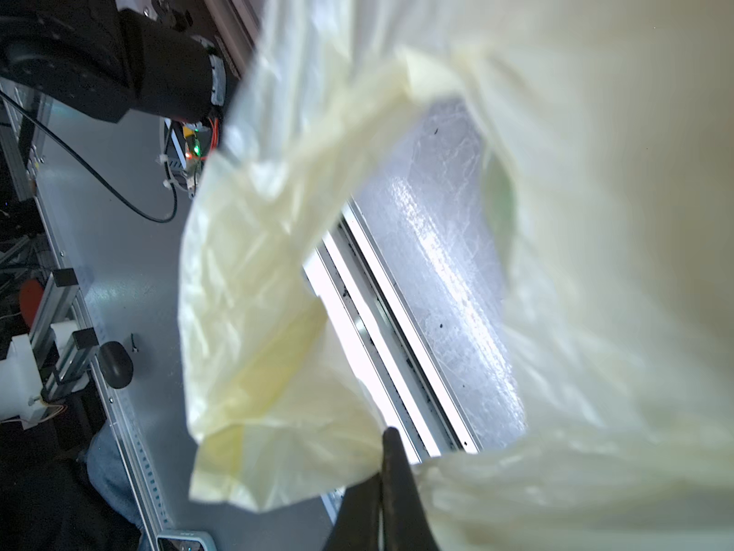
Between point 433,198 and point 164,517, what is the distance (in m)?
0.543

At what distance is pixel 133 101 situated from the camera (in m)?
0.227

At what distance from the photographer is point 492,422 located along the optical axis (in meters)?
0.182

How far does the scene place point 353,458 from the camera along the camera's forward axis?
0.081 m

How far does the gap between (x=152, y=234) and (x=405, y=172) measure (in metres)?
0.335

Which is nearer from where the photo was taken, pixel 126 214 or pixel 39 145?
pixel 126 214

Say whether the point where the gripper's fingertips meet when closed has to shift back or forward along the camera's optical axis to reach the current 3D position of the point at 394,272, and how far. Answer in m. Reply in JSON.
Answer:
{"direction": "forward", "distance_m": 0.110}

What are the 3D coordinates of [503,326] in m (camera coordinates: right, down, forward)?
(0.078, 0.026, 0.171)

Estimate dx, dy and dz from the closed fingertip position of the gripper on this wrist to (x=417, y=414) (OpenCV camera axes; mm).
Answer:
(30, 39, 114)

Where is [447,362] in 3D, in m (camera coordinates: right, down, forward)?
(0.052, 0.050, 0.193)

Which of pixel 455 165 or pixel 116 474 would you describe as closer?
pixel 455 165

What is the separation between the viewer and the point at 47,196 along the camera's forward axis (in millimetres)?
581

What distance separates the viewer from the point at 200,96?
0.836 feet

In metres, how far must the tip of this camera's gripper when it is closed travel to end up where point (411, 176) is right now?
0.144

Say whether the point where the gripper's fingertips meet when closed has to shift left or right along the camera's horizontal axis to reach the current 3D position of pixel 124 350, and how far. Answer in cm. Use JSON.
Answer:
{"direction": "left", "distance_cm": 34.5}

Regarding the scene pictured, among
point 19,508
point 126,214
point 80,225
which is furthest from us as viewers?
point 19,508

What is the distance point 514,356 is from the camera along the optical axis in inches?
6.69

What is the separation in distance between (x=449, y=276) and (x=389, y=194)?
0.206ft

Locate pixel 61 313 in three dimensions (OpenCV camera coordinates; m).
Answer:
(-0.537, 0.062, 0.575)

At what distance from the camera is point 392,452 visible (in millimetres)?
82

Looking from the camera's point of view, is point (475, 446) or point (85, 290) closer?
point (475, 446)

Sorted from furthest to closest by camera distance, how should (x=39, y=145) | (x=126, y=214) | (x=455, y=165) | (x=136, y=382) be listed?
(x=39, y=145)
(x=136, y=382)
(x=126, y=214)
(x=455, y=165)

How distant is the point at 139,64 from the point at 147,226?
8.33 inches

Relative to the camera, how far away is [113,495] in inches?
26.52

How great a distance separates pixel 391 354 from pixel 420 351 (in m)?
0.023

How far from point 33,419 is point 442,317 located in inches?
33.97

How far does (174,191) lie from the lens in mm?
332
